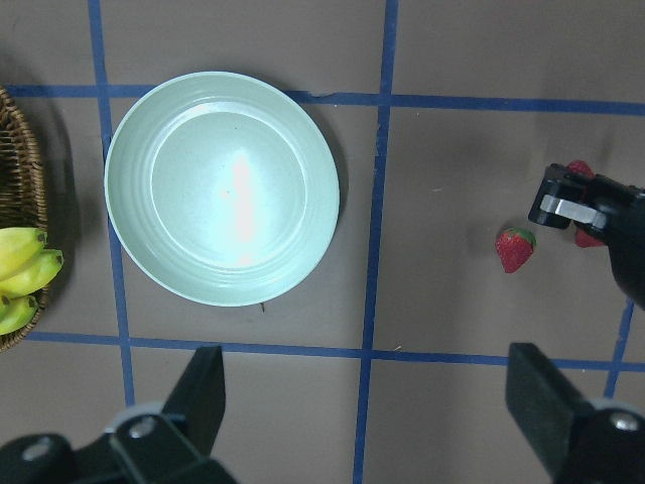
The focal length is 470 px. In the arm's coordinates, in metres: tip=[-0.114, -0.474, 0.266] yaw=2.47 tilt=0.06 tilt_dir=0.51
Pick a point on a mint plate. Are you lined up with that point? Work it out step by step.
Mint plate: pixel (131, 243)
Where the gripper would land: (356, 205)
Error right in the image ≈ -0.197 m
Error up in the image ≈ -0.027 m
Image right, in the arm's axes = (cos(yaw), sin(yaw)) = (cos(2.47), sin(2.47)) = (-0.783, 0.622)
Image up, in the arm's axes = (-sin(yaw), cos(yaw)) = (-0.622, -0.783)
Move = error right × image right + error up × image up = -0.197 × (-0.783, 0.622) + (-0.027) × (-0.622, -0.783) = (0.171, -0.101) m
Goal = tip + move = (-0.114, -0.474) + (0.171, -0.101) = (0.057, -0.575) m
Distance to move = √(0.171² + (-0.101)²) = 0.199 m
Lined up (within 0.02 m)? 0.199 ≥ 0.02, so no
